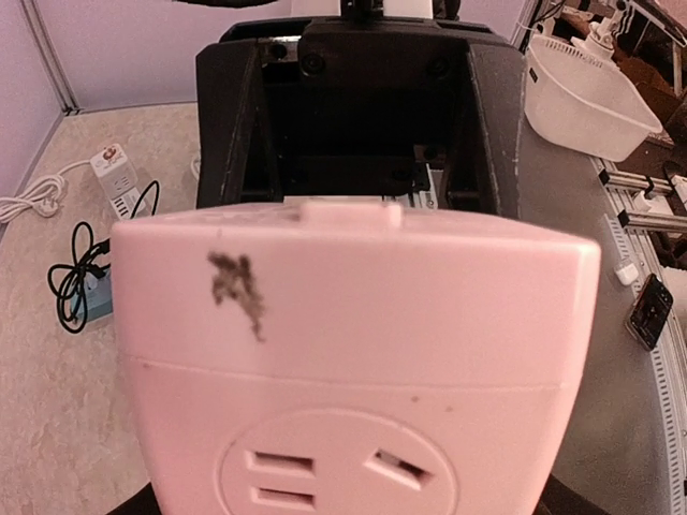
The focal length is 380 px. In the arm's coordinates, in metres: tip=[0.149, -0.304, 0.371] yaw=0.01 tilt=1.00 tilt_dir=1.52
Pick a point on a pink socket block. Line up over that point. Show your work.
Pink socket block: pixel (330, 358)
Going straight down, the gripper lands at: (349, 445)
Offset right in the picture ≈ -0.008 m
Offset up in the picture ≈ 0.007 m
Picture right, in the arm's axes = (cos(yaw), sin(yaw)) = (cos(0.01), sin(0.01)) = (1.000, 0.010)
Picture up, in the arm's axes = (-sin(yaw), cos(yaw)) = (-0.010, 1.000)
Move = offset right × picture right + offset up × picture up = -0.008 × (1.000, 0.010) + 0.007 × (-0.010, 1.000) = (-0.008, 0.007) m
Goal = tip + move = (0.149, -0.304) + (-0.008, 0.007) = (0.141, -0.297) m
Distance to move = √((-0.008)² + 0.007²) = 0.011 m
Lined up already (within 0.02 m)? 0.011 < 0.02, so yes
